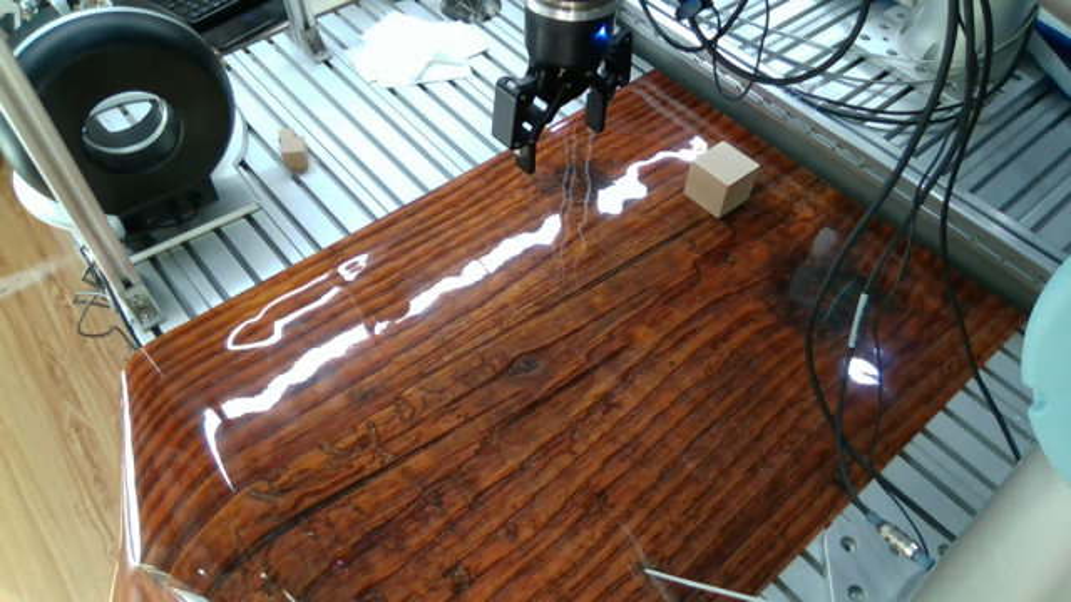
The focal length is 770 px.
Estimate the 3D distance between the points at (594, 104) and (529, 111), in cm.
8.8
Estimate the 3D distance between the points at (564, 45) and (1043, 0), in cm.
33.8
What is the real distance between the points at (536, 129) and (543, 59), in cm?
6.7
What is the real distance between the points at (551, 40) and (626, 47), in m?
0.106
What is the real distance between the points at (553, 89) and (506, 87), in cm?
4.6
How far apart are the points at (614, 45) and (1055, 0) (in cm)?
39.0
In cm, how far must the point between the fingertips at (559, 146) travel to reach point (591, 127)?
4.2
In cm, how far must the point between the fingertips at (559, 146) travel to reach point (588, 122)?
4.2
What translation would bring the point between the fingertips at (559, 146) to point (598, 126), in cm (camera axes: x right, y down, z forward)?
3.8, -2.1, 0.7
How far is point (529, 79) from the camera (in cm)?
64.4
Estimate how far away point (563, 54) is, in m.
0.622
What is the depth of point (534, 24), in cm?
61.8
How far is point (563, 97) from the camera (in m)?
0.670
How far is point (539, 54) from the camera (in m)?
0.632
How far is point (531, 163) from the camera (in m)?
0.710
